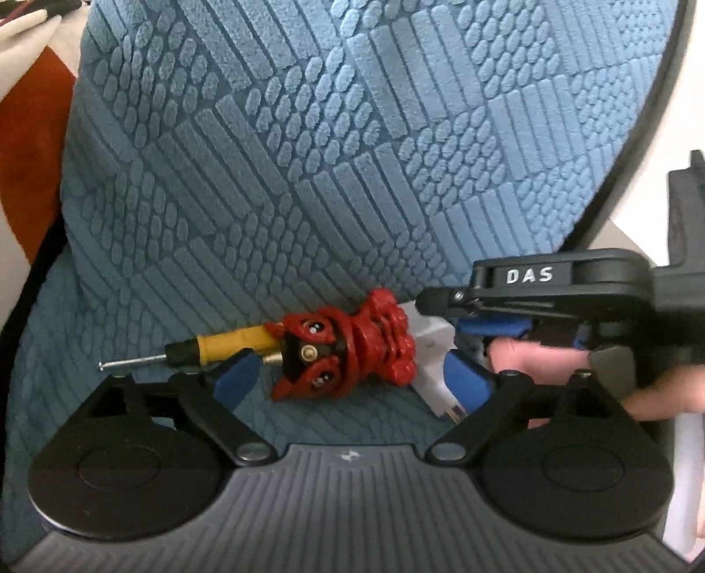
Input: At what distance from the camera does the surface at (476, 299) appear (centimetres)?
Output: The surface at (476, 299) sits about 17.1 cm away.
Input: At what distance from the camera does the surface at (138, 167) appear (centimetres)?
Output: The surface at (138, 167) sits about 14.9 cm away.
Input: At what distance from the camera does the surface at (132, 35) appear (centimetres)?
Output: The surface at (132, 35) sits about 10.6 cm away.
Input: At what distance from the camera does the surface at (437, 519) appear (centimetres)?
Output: The surface at (437, 519) sits about 4.2 cm away.
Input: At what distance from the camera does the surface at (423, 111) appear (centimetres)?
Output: The surface at (423, 111) sits about 16.5 cm away.
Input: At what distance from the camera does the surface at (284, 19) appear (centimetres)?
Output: The surface at (284, 19) sits about 12.4 cm away.
